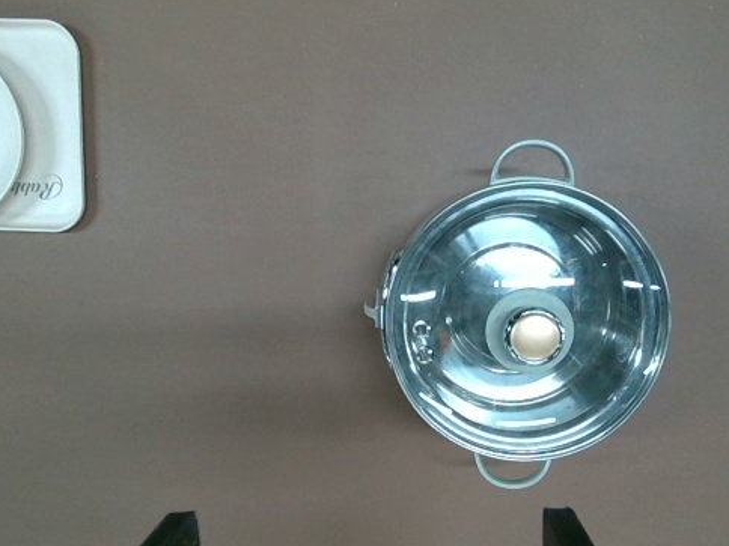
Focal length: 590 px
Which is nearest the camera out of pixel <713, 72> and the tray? Pixel <713, 72>.
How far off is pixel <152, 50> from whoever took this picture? 64.4 centimetres.
